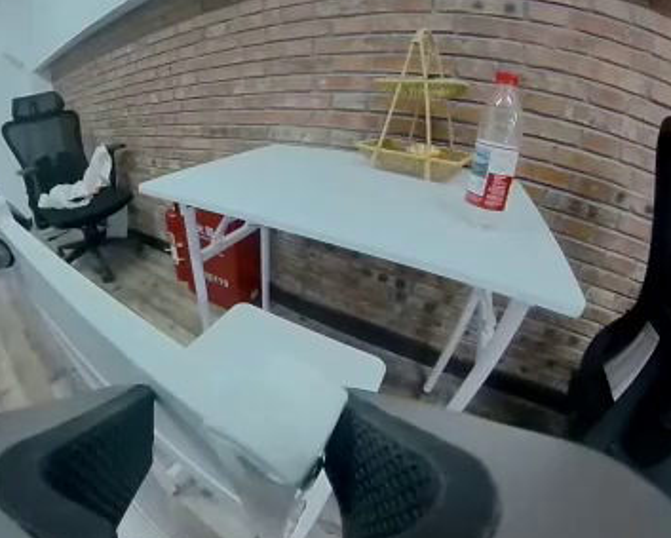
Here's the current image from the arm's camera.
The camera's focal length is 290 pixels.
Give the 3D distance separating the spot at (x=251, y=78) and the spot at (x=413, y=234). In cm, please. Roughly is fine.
I get 90 centimeters.
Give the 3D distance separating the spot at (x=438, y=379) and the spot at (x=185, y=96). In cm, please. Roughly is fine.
I get 159 centimeters.
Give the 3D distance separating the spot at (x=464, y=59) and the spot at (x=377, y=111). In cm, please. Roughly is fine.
I get 29 centimeters.
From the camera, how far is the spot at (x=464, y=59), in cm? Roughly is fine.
About 69 centimeters from the camera.
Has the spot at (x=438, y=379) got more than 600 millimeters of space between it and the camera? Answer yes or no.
Yes
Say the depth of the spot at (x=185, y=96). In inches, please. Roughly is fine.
About 41 inches.
